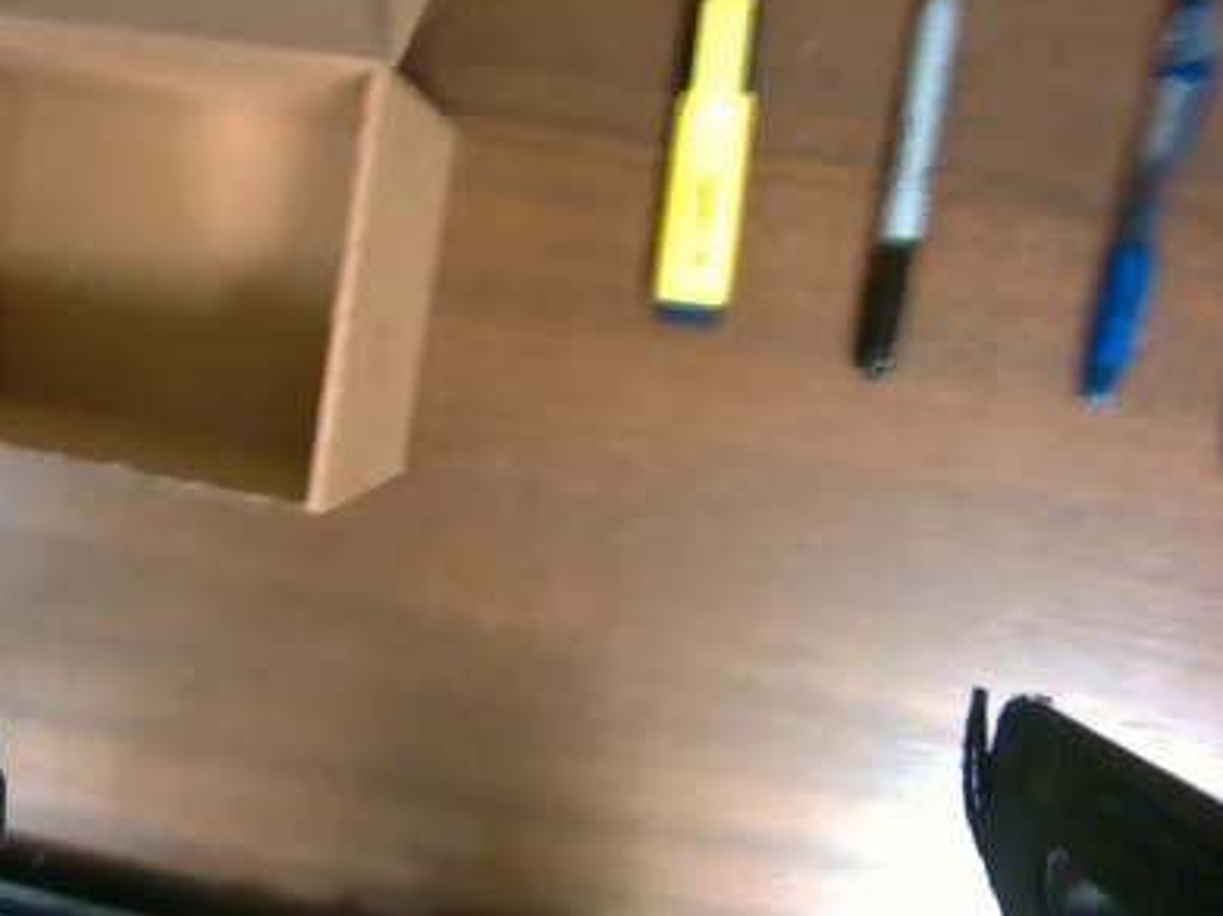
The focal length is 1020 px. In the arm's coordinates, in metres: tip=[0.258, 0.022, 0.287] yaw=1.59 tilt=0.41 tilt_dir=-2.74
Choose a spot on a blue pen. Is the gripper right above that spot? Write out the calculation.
Blue pen: pixel (1190, 54)
Spot straight below the gripper: (614, 430)
Error right in the picture ≈ 0.192 m
Error up in the picture ≈ 0.132 m
Picture right, in the arm's axes = (cos(yaw), sin(yaw)) = (cos(1.59), sin(1.59)) = (-0.019, 1.000)
Picture up, in the arm's axes = (-sin(yaw), cos(yaw)) = (-1.000, -0.019)
Move = error right * picture right + error up * picture up = 0.192 * (-0.019, 1.000) + 0.132 * (-1.000, -0.019) = (-0.136, 0.189) m
Target = tip + move = (0.258, 0.022) + (-0.136, 0.189) = (0.122, 0.211) m
Length of the move = sqrt((-0.136)^2 + 0.189^2) = 0.233 m
Lined up (within 0.02 m)? 0.233 >= 0.02, so no
